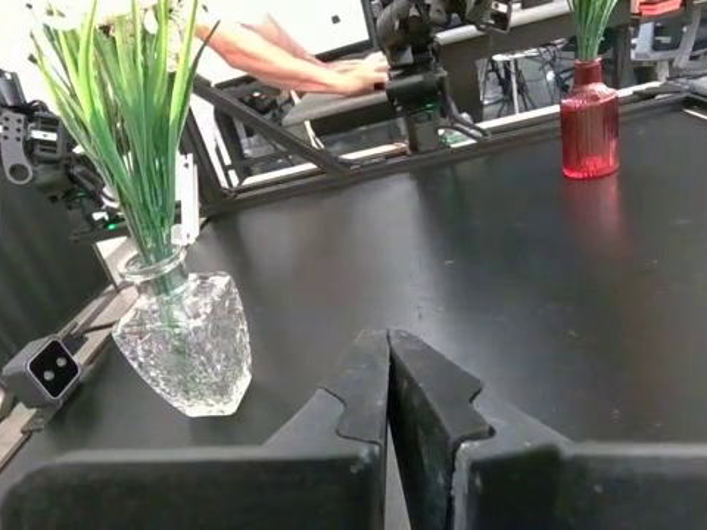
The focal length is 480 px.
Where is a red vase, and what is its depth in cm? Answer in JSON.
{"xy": [589, 105], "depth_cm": 50.9}
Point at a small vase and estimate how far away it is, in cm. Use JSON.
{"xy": [180, 331], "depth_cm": 30.5}
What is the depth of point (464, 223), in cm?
52.4
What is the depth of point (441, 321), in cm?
37.9
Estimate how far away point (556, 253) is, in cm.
42.3
